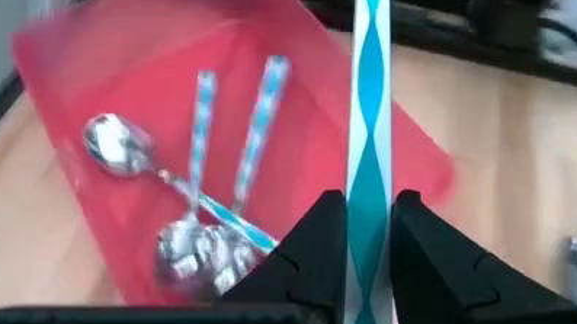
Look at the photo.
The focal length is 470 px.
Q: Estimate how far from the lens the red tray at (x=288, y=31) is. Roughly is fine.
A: Depth: 15 in.
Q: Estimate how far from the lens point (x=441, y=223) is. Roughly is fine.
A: Depth: 3 in.
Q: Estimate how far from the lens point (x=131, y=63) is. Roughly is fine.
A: Depth: 15 in.
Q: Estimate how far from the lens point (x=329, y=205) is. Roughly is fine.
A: Depth: 4 in.
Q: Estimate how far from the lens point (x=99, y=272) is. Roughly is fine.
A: Depth: 12 in.
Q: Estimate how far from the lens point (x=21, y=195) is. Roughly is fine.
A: Depth: 13 in.
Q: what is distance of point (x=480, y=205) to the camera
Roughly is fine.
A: Somewhere near 13 in.
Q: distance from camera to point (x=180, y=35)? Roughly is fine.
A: About 15 in from the camera.
